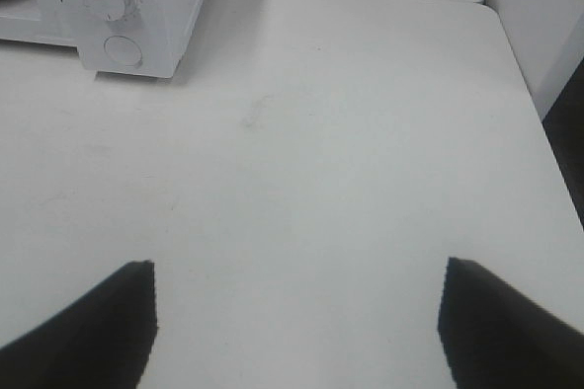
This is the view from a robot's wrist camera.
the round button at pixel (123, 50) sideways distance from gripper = 16.1 cm left
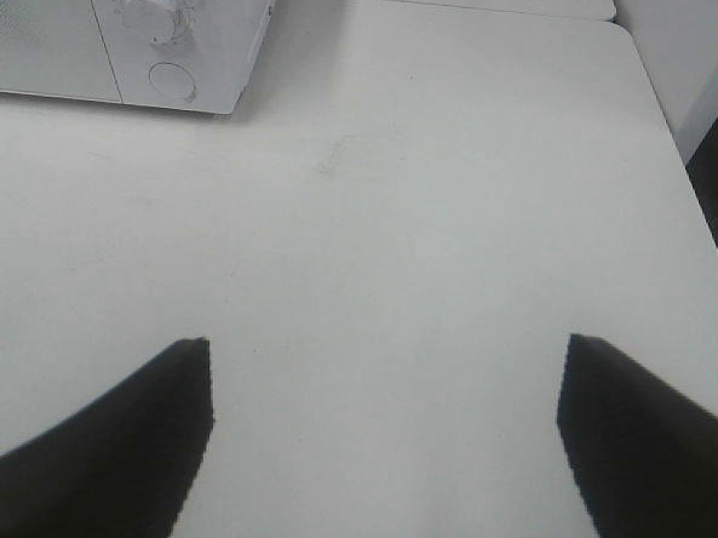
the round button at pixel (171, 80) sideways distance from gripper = 16.1 cm left
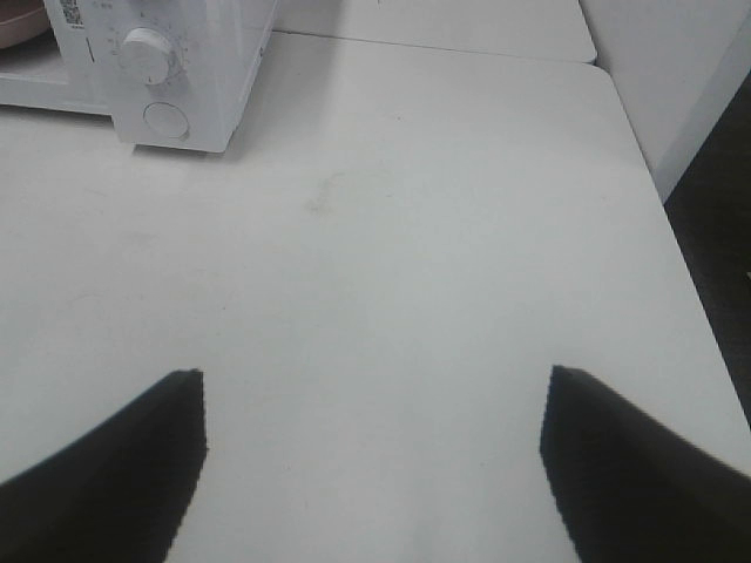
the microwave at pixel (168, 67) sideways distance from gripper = 14.2 cm left
